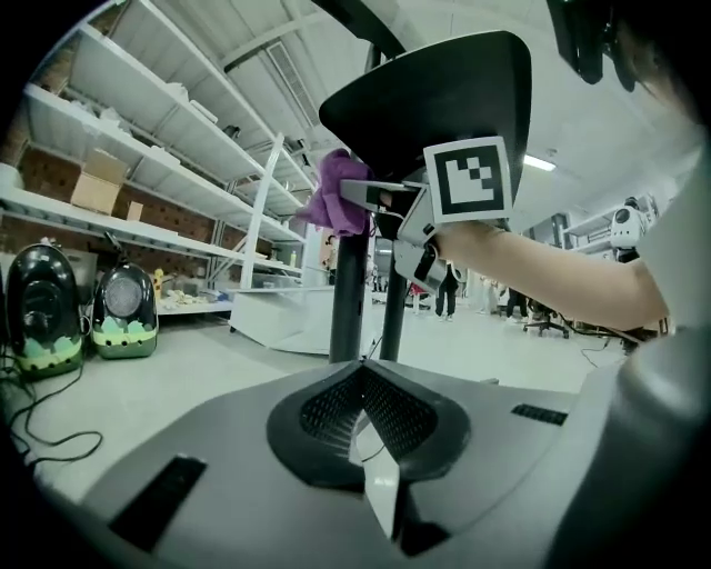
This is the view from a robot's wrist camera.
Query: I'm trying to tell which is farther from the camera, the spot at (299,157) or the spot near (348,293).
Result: the spot at (299,157)
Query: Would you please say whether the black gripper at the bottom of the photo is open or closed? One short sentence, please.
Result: The gripper is closed, with its fingertips together.
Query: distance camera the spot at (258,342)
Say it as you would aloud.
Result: nine hundred sixty-one millimetres
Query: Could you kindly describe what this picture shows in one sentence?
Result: A fisheye view of a bright indoor workspace shows a black gripper in the foreground, an arm reaching in beside a purple cloth and a black-and-white square marker, tall white shelves and two black-and-green rounded objects on the left, and people in the background.
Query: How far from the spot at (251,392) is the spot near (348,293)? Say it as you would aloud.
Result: one hundred ninety-five millimetres
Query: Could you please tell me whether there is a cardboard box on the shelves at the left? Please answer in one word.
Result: Yes
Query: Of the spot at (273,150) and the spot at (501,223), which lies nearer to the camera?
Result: the spot at (501,223)
